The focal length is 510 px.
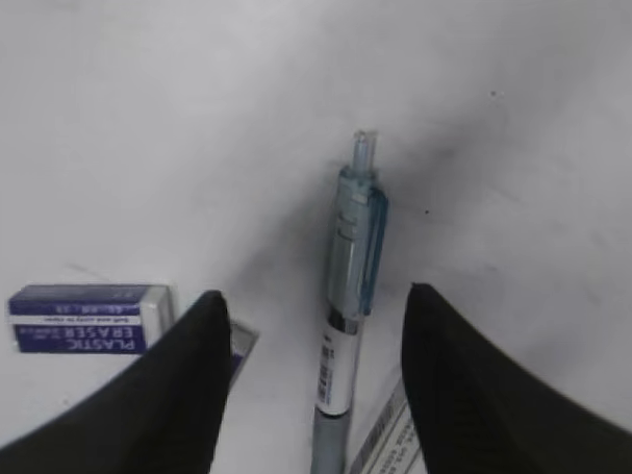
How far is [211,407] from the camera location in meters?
0.105

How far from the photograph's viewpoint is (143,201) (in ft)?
0.516

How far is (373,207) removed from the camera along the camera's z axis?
0.148m

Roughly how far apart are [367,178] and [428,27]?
0.044 m

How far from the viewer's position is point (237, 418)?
0.617 ft

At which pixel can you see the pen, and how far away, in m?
(347, 262), 0.151 m

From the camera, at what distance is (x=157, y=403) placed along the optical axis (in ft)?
0.247

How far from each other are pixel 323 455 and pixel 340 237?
81 millimetres

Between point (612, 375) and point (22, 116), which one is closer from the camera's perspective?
point (22, 116)

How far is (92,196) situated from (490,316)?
0.131m

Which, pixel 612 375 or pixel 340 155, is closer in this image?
pixel 340 155

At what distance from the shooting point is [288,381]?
0.591ft

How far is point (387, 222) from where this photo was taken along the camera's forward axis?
156mm

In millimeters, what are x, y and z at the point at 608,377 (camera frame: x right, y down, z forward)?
(98, 47, 172)

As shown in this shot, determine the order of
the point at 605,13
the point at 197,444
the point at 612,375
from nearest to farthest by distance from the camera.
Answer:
the point at 197,444 → the point at 605,13 → the point at 612,375

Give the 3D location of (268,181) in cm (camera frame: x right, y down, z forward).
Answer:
(-1.4, -1.7, 15.3)

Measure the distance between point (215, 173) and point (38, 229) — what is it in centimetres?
6.0

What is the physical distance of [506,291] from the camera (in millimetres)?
162
